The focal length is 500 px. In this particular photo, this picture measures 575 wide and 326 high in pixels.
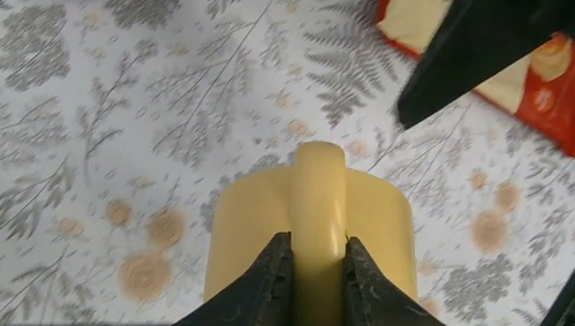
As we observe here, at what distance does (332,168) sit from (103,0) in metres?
0.357

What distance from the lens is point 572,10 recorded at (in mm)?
181

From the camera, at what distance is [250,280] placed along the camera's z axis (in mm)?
103

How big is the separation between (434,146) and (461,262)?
4.56 inches

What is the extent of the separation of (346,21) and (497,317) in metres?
0.325

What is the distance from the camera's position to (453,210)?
473mm

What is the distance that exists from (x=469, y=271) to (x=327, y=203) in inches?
15.71

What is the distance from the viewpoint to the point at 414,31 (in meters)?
0.469

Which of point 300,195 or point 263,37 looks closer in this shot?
point 300,195

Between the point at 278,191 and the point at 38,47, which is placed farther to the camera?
the point at 38,47

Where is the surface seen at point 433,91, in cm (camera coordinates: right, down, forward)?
(5.4, -2.6, 18.2)

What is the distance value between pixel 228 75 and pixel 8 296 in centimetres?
24.3

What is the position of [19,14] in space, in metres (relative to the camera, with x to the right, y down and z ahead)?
(-0.207, -0.115, 0.402)

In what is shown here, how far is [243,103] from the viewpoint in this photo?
0.436m

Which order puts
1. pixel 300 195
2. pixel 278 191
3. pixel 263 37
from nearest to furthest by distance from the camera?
pixel 300 195
pixel 278 191
pixel 263 37

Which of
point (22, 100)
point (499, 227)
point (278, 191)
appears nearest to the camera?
point (278, 191)

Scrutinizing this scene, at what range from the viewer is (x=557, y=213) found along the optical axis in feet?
1.643

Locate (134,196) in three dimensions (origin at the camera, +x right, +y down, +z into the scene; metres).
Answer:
(-0.123, 0.027, 0.408)

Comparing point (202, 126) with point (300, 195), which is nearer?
point (300, 195)

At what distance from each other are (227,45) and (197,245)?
173mm

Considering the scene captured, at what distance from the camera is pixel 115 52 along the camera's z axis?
415mm

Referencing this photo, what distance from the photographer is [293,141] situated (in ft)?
1.452

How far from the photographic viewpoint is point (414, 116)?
187mm
